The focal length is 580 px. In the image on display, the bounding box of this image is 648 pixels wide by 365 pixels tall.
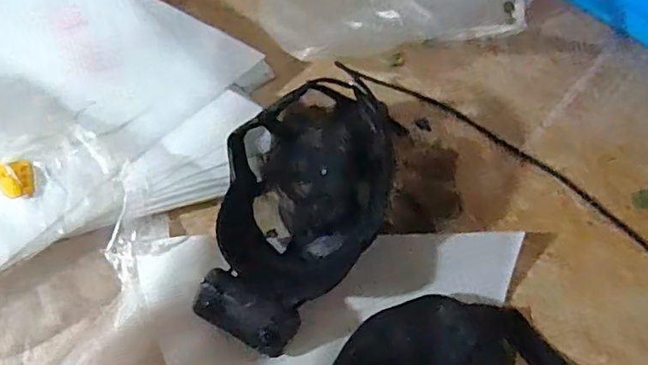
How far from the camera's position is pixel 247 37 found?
2.470 ft

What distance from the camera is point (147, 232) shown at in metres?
0.603

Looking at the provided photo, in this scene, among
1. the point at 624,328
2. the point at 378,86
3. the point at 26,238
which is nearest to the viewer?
the point at 26,238

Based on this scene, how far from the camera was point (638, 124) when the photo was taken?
76.4cm

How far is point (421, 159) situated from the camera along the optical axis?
601 mm

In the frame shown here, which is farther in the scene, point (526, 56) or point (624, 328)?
point (526, 56)

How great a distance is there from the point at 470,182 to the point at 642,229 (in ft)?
0.682

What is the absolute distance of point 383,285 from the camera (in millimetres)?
615

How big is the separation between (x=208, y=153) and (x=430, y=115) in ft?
0.913

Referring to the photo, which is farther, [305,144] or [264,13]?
[264,13]

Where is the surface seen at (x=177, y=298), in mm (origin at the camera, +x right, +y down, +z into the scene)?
(-147, 117, 571)

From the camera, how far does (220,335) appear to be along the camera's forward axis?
56.3 centimetres

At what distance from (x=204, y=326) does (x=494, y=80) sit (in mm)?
479

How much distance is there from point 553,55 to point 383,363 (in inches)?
19.01

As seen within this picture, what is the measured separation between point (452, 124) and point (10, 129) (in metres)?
0.506

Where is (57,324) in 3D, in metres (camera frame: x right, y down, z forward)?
(-0.268, 0.142, 0.564)

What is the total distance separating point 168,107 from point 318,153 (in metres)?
0.182

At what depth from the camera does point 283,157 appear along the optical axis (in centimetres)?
63.2

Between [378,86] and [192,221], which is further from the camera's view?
[378,86]

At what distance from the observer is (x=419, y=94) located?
74.8cm

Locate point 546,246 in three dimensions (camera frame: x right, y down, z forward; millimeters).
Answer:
(251, 73, 671)

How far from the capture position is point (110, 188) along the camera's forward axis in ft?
1.947

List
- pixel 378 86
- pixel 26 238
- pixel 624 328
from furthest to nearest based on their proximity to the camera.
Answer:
pixel 378 86, pixel 624 328, pixel 26 238
